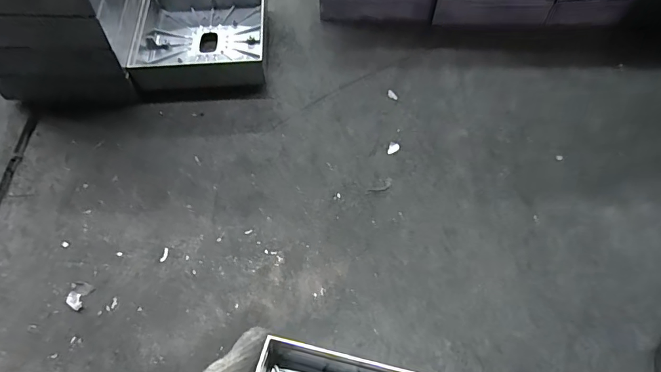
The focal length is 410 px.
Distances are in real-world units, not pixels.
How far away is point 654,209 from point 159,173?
0.458 metres

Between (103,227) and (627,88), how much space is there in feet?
1.777

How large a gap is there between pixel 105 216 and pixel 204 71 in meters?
0.172

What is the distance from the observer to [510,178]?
37.9cm

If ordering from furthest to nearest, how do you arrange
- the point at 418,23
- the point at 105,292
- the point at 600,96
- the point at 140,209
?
the point at 418,23 → the point at 600,96 → the point at 140,209 → the point at 105,292

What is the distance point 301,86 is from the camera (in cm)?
44.3

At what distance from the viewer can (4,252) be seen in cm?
35.1

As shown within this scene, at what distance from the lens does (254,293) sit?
1.078 feet

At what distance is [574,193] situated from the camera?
37.3cm

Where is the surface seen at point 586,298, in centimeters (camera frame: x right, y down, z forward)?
(20.3, 9.0, 32.2)

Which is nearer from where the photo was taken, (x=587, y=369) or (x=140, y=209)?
(x=587, y=369)

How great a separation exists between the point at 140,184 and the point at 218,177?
0.073 meters

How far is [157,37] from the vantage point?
1.515ft

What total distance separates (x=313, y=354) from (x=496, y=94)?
12.63 inches

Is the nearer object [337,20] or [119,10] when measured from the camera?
[119,10]

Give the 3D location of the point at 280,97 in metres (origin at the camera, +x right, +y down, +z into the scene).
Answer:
(-0.053, -0.093, 0.435)

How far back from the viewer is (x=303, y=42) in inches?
18.76

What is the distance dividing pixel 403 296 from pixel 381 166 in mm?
124

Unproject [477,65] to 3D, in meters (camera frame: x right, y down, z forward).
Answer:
(0.161, -0.131, 0.456)

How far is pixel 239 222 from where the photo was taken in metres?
0.362

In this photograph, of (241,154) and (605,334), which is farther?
(241,154)

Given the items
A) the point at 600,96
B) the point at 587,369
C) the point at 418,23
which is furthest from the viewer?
the point at 418,23

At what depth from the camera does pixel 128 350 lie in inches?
12.14
